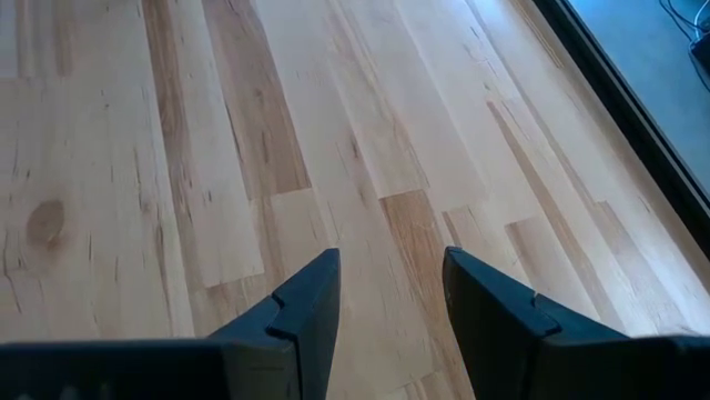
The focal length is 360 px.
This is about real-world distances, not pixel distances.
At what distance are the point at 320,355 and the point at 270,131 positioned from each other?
211mm

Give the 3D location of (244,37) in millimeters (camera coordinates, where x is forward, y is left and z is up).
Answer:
(292, 96, 134)

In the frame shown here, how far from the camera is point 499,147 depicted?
1.012 ft

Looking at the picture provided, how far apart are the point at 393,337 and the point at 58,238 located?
0.658 feet

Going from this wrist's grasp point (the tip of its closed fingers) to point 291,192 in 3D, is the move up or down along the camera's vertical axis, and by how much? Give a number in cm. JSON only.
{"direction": "up", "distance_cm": 2.4}

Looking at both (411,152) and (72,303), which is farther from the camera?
(411,152)

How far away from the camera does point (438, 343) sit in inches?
8.85

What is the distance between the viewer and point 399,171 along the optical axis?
0.273 m

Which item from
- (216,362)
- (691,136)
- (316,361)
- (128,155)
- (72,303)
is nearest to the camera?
(216,362)

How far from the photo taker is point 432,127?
11.79 inches

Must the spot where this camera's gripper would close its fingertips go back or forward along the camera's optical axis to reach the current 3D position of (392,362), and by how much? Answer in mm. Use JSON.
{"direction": "forward", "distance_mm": 104}

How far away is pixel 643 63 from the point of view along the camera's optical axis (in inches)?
80.00

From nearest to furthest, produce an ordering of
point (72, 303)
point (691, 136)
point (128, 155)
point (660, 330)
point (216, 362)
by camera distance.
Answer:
point (216, 362), point (72, 303), point (128, 155), point (660, 330), point (691, 136)

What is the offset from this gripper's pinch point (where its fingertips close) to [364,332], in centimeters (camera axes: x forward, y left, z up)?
(10.7, 0.9, -6.1)

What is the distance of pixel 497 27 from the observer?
380mm

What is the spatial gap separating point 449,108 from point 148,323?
271 millimetres

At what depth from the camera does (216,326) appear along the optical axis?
199 mm

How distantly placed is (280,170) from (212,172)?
4.4cm

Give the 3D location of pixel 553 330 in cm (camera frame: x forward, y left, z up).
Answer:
(6.0, -3.2, -2.2)

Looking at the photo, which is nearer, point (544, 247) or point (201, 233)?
point (201, 233)

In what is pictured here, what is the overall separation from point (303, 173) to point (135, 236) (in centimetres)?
10.9

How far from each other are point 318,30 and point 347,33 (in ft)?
0.086

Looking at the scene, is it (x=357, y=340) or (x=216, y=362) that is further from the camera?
(x=357, y=340)

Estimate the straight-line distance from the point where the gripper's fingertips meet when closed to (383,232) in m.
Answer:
0.139

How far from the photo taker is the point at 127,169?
0.735 feet

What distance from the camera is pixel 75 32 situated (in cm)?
25.6

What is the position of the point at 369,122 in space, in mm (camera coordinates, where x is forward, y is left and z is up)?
(286, -6, 62)
